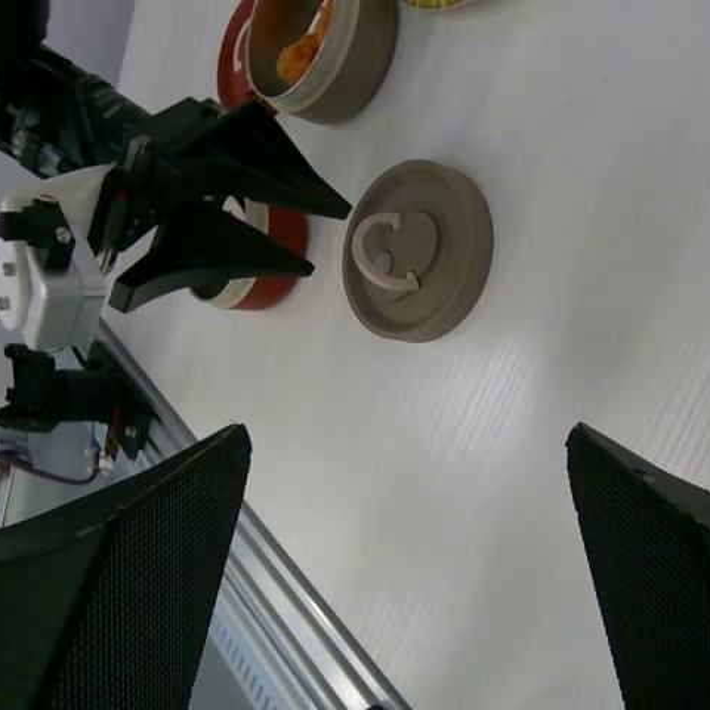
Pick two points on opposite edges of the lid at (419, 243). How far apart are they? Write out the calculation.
Physical size ~ 11.0 cm
Edge pixels: (401, 339), (436, 163)
Size in the image = sqrt((436 - 401)**2 + (339 - 163)**2) = 179 px
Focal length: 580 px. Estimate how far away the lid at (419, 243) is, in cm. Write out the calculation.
Depth = focal length * physical size / size in the image = 580 * 11.0 / 179 = 35.6 cm
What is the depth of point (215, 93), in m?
0.586
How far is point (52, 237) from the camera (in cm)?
21.6
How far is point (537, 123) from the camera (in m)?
0.325
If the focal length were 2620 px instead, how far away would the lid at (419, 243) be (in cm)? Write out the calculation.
Depth = focal length * physical size / size in the image = 2620 * 11.0 / 179 = 161.0 cm
